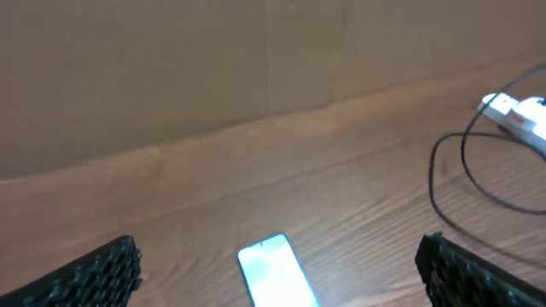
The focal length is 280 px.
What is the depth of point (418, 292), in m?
0.352
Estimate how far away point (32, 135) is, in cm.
49.7
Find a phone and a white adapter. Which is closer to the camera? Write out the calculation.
Phone: pixel (277, 284), depth ≈ 35.7 cm
White adapter: pixel (520, 115), depth ≈ 49.4 cm
Compare the depths: 35.7 < 49.4
Closer: phone
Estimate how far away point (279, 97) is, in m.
0.570
